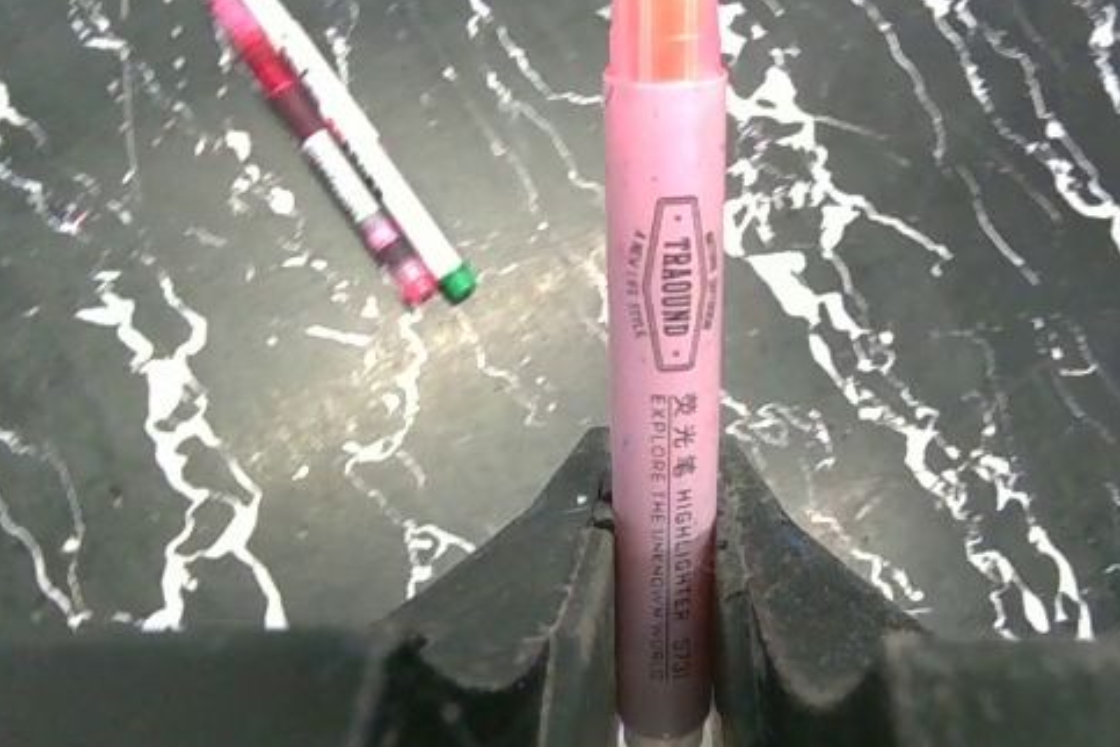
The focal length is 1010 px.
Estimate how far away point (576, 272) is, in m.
0.327
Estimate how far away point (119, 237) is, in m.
0.286
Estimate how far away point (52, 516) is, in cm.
26.6
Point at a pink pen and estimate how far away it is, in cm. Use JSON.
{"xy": [666, 68], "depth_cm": 8.7}
